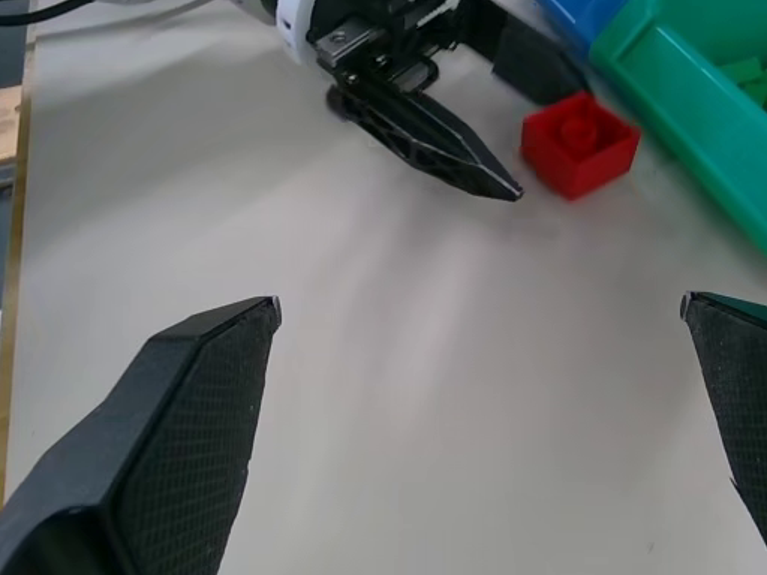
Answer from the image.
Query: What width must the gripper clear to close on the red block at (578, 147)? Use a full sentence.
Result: Edge to edge, the red block at (578, 147) spans 3.7 centimetres.
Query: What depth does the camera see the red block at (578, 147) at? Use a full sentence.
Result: By my estimate, the red block at (578, 147) is 22.1 centimetres from the camera.
